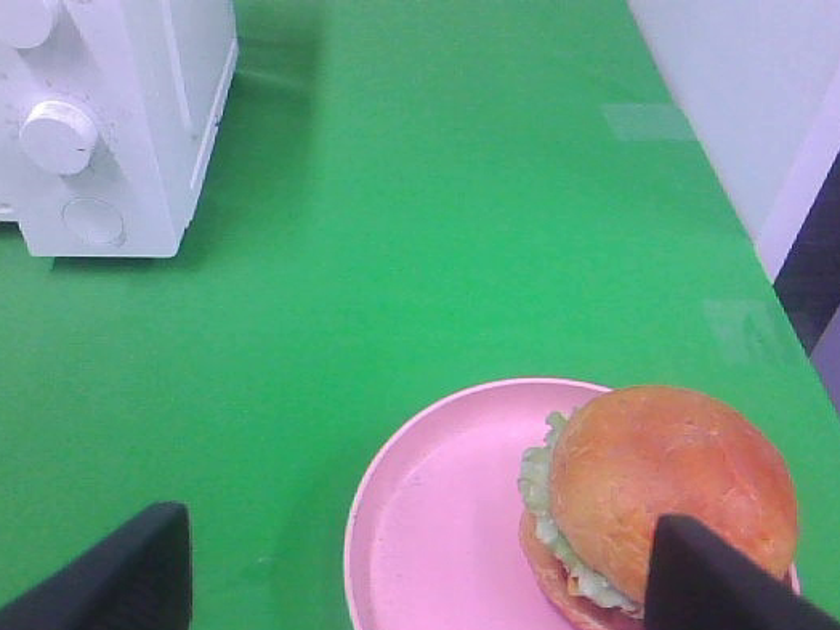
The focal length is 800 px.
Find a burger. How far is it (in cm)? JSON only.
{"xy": [656, 502], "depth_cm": 30.3}
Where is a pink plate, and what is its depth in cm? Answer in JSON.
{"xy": [444, 595], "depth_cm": 36.6}
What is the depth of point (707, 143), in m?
0.63
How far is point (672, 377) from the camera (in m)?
0.46
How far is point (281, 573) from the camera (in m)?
0.37
